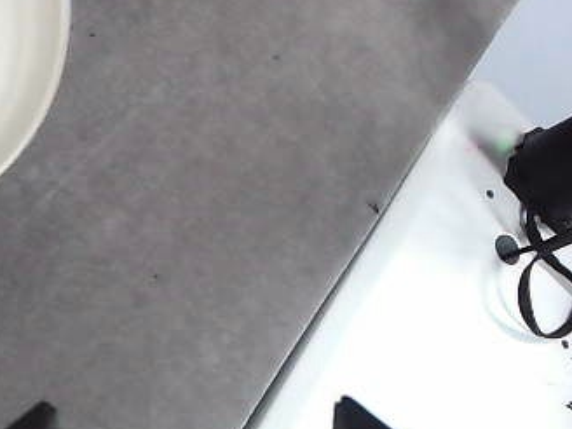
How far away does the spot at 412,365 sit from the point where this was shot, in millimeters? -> 450 millimeters.
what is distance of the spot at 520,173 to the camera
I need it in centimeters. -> 53.1 centimeters.
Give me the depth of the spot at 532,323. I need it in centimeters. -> 51.2 centimeters.
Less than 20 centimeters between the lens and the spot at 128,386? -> Nope.
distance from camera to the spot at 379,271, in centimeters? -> 46.0 centimeters.
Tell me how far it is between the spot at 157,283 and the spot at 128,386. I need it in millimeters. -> 53 millimeters.
